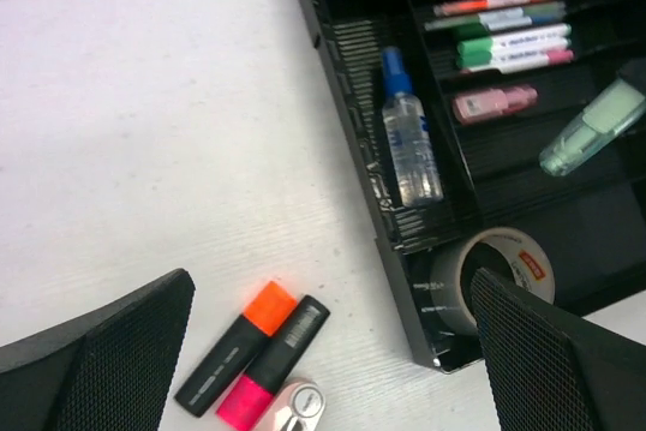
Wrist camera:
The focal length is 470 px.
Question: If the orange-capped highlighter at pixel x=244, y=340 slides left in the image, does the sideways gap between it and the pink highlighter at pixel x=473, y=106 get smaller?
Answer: no

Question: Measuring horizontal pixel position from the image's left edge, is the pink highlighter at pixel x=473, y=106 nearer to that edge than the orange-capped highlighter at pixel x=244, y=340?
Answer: no

